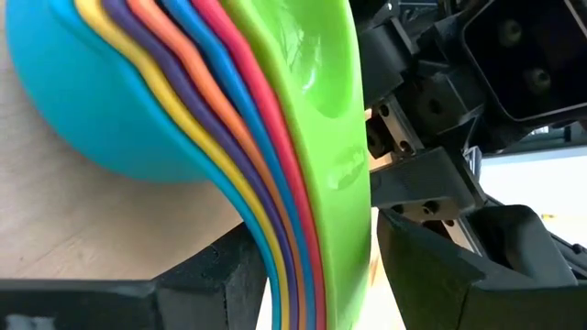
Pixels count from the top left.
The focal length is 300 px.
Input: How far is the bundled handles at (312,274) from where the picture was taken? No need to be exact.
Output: Approx. 9 cm
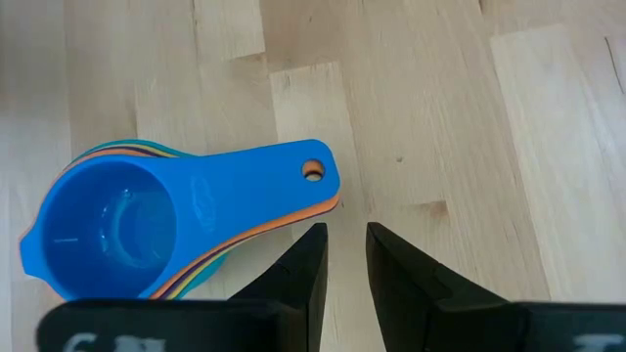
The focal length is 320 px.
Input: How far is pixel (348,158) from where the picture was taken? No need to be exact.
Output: Approx. 20 cm
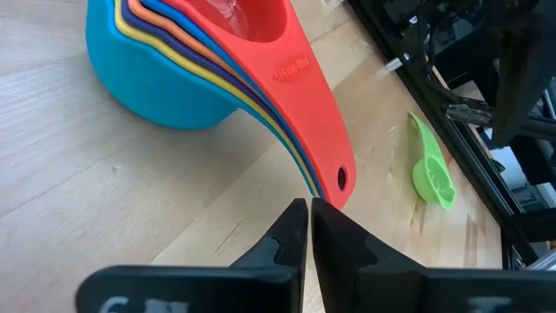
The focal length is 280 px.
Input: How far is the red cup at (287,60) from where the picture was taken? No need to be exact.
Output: Approx. 11 cm
